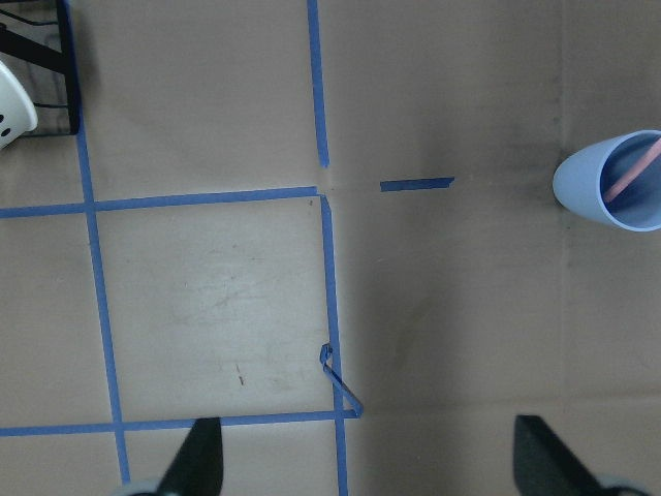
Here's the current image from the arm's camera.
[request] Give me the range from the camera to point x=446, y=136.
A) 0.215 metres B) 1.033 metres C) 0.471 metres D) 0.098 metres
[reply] C
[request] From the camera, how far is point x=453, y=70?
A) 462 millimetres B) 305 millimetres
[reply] A
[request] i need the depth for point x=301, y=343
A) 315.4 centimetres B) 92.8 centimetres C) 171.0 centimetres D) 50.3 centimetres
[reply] D
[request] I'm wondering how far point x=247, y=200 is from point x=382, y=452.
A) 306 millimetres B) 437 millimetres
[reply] A
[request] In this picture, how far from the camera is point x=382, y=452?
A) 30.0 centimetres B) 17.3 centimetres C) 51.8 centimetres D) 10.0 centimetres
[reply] C
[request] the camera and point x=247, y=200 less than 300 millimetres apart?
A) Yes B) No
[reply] B
